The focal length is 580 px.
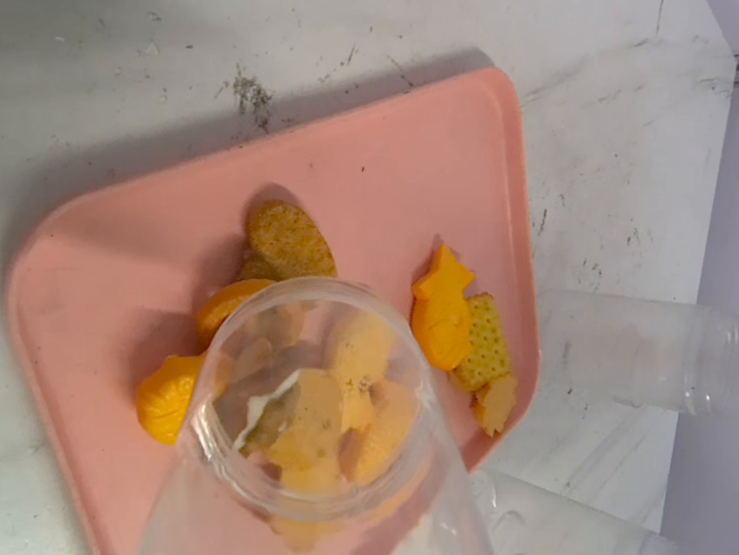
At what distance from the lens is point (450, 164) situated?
34.1cm

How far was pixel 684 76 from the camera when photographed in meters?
0.635

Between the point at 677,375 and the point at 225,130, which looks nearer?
the point at 225,130

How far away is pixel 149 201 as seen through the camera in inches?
8.11

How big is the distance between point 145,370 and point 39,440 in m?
0.041

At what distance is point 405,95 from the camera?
0.287 metres

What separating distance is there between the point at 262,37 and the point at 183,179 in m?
0.069

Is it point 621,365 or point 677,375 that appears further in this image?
point 621,365

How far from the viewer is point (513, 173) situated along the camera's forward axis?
383mm

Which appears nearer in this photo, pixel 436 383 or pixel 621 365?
pixel 436 383

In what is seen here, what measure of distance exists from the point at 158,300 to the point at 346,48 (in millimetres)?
144

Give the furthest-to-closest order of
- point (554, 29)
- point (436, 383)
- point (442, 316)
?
point (554, 29) → point (436, 383) → point (442, 316)

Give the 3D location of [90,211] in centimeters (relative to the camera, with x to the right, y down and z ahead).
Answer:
(-9.5, -2.1, 19.1)

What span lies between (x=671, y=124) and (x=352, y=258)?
480mm

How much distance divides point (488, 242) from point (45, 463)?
0.904ft

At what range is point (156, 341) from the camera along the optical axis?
21.5 cm

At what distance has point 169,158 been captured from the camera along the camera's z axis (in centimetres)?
21.4

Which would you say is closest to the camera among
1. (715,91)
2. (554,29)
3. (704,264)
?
(554,29)

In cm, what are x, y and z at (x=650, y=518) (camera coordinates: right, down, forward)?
(32.3, 26.2, 71.7)

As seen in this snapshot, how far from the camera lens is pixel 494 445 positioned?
1.281 feet

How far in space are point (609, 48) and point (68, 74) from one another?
1.449 feet

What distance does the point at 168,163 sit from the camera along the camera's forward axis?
214 mm

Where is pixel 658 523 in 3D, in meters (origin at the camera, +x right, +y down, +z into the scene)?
(0.348, 0.280, 0.750)
